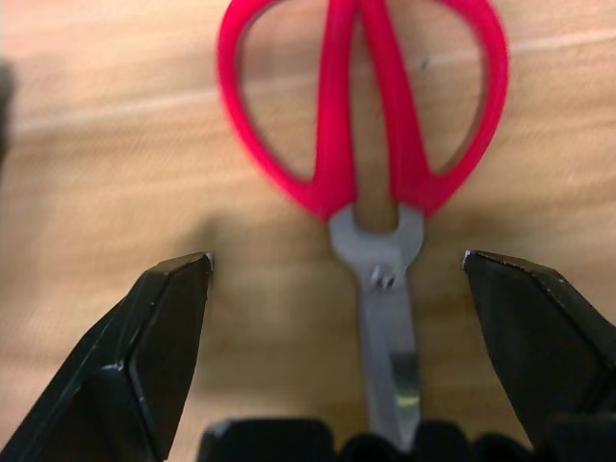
Q: what depth is the spot at pixel x=45, y=184 at
I need it in centimeters. Return JSON.
A: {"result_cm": 12.0}
Q: Is the spot at pixel x=605, y=226 farther from the camera than the spot at pixel x=204, y=41? Return JSON.
A: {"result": false}
Q: At what distance from the camera does the spot at pixel x=396, y=413 appear (centimeters)? Return JSON.
A: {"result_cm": 9.2}
Q: Please tell me the depth of the spot at pixel x=292, y=318 as seen from the camera. I need it in centimeters. Return JSON.
A: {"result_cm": 10.6}
